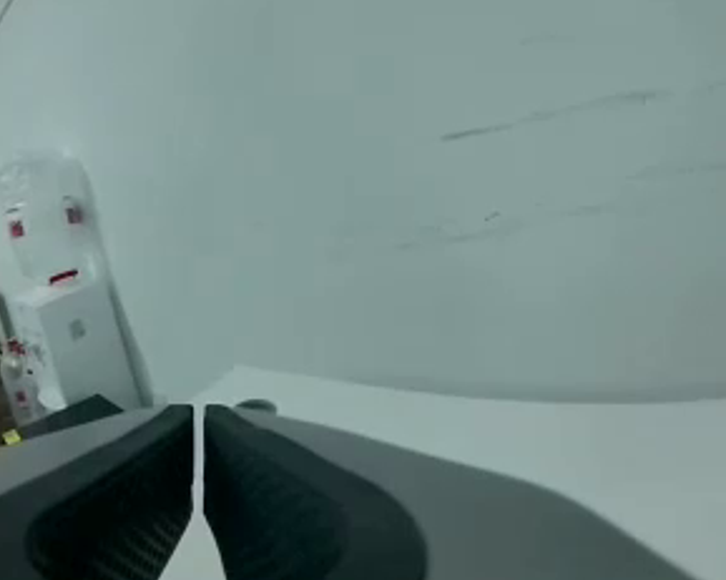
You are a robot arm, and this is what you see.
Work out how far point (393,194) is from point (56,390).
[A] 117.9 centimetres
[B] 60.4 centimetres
[A] 117.9 centimetres
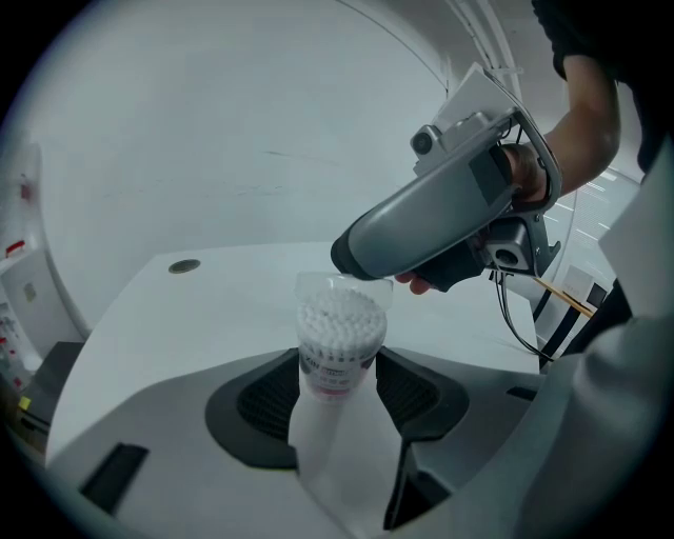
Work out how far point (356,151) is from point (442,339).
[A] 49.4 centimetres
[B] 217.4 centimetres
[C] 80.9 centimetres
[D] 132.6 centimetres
[C] 80.9 centimetres
